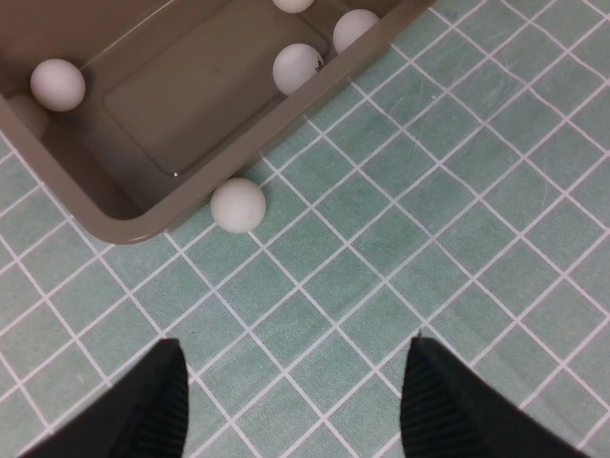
additional distance pixel column 194, row 294 beyond pixel column 216, row 159:
2.5 in
pixel column 221, row 257 camera depth:
16.3 in
pixel column 57, row 95 camera depth:
17.3 in
straight-line distance pixel column 150, row 413 to pixel column 321, row 416:
11.9 in
